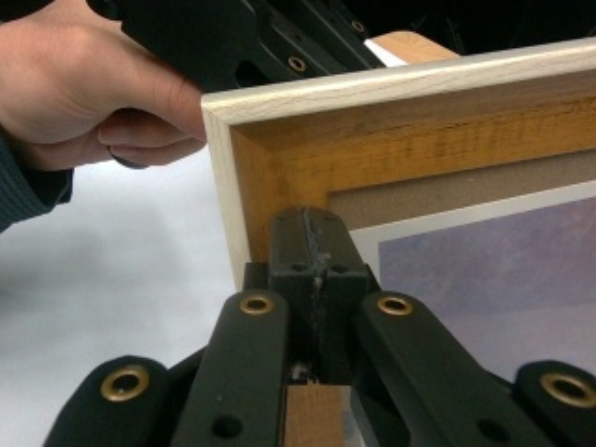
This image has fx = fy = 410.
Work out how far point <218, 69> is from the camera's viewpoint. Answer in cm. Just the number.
11.5

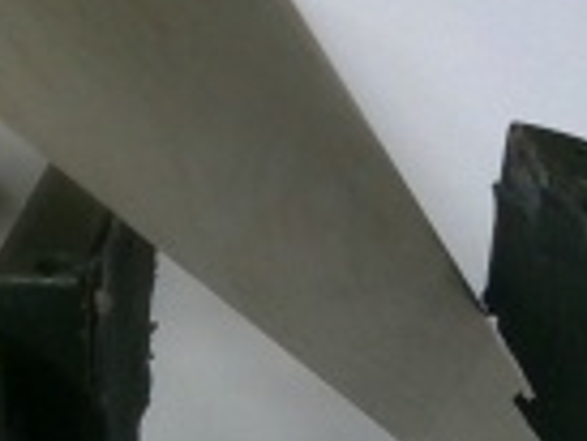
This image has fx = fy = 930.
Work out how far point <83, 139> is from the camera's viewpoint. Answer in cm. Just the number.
6.4

